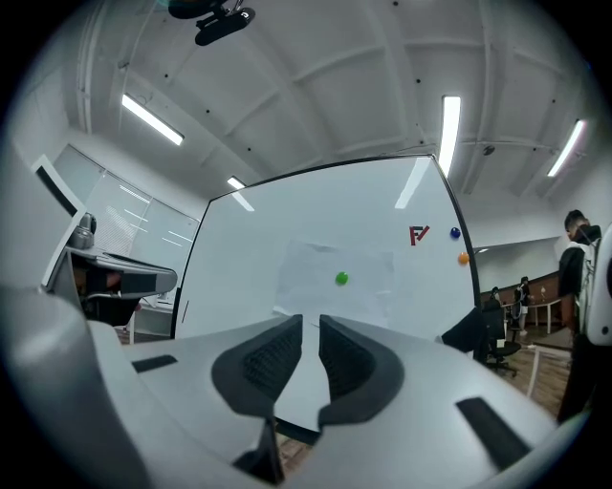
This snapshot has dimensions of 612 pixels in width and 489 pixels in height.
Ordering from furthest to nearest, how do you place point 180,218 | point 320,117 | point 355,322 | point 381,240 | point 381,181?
point 180,218 > point 320,117 > point 381,181 > point 381,240 > point 355,322

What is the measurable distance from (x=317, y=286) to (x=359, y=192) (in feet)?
1.081

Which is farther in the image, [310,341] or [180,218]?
[180,218]

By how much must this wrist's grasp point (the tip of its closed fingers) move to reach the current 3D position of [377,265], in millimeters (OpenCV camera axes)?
(186, 2, 244)

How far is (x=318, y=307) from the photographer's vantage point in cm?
36.2

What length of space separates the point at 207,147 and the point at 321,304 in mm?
3653

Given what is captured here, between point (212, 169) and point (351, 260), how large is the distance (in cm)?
401.6

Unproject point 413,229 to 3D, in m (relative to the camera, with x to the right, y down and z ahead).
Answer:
(0.291, -0.039, 0.346)

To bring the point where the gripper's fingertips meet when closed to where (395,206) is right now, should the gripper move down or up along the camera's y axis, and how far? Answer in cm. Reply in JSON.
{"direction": "up", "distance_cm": 16.5}

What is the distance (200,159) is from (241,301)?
382.1cm

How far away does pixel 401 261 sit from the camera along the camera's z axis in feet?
1.085

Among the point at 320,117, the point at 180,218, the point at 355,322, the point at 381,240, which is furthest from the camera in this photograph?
the point at 180,218

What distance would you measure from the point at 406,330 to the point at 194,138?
3.915 m

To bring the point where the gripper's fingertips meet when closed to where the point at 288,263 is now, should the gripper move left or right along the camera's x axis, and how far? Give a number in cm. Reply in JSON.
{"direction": "left", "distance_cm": 5.5}

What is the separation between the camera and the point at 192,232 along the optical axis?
8.921ft

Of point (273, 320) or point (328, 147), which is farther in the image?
point (328, 147)

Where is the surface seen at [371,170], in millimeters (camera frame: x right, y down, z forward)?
(232, -269, 470)

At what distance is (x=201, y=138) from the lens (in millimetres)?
2104

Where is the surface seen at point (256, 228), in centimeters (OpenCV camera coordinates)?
(-20.7, -6.1, 56.4)

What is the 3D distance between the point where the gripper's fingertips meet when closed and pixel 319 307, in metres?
0.282

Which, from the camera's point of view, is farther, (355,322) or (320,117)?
(320,117)

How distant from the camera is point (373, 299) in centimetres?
32.2

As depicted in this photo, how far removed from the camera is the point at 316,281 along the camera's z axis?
0.393 metres

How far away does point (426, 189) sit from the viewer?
368mm

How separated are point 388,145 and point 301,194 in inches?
110.67

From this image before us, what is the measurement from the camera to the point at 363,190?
0.450m

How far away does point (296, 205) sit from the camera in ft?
1.737
